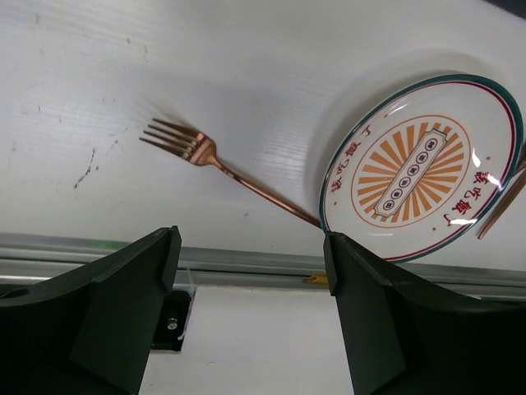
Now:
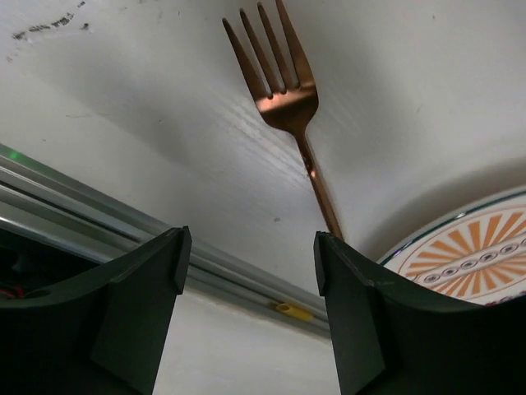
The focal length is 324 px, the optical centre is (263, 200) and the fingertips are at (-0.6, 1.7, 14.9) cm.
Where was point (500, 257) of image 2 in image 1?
[423, 166]
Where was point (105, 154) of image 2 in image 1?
[135, 220]
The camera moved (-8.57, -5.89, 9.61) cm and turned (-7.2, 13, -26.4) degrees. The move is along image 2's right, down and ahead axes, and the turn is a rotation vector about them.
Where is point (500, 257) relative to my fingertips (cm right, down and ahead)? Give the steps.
In image 1: (423, 166)
Lens distortion: small
Corrected for the turn = (423, 166) rotated by (7.2, -13, 26.4) degrees = (350, 184)
Disparity in x = 350 - 500 = -150 px
Pixels from centre = 350 - 263 = 87 px
Depth = (focal length · move right - pixels from centre · move ahead) / disparity = (324 · (-8.57) - 87 · 9.61) / (-150) = (-2776.68 - 836.07) / (-150) = -3612.75 / (-150) = 24.1 cm
Right of the camera ≈ 18.0 cm
Down from the camera ≈ 4.3 cm
Offset = (right, down, depth) - fingertips = (18.0, 4.3, 24.1) - (-0.6, 1.7, 14.9) = (18.6, 2.6, 9.2) cm
Between the fingers? no
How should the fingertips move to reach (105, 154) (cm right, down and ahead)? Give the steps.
In image 1: (135, 220)
Lens distortion: small
Corrected for the turn = (135, 220) rotated by (7.2, -13, 26.4) degrees = (55, 95)
Disparity in y = 95 - 154 = -59 px
Pixels from centre = 95 - 200 = -105 px
Depth = (focal length · move down - pixels from centre · move ahead) / disparity = (324 · (-5.89) - (-105) · 9.61) / (-59) = (-1908.36 - (-1009.05)) / (-59) = -899.31 / (-59) = 15.2 cm
Right of the camera = (x - centre x) · depth / focal length = (105 - 263) · 15.2 / 324 = -7.4 cm
Down from the camera = (y - centre y) · depth / focal length = (154 - 200) · 15.2 / 324 = -2.2 cm
Offset = (right, down, depth) - fingertips = (-7.4, -2.2, 15.2) - (-0.6, 1.7, 14.9) = (-6.8, -3.9, 0.3) cm
Between the fingers? no
